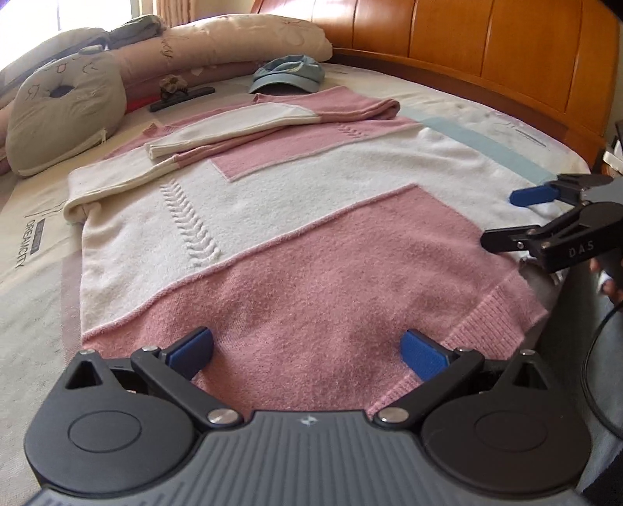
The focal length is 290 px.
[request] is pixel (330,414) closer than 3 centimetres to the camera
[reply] no
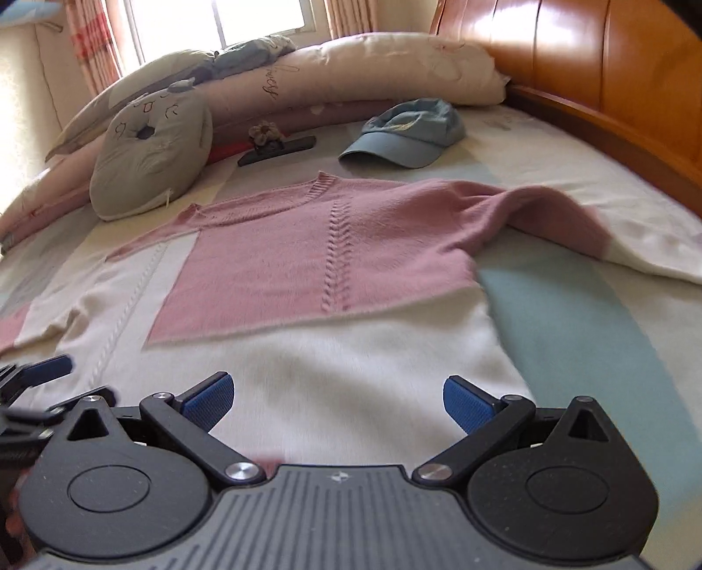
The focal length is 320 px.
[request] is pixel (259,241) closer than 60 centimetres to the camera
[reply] yes
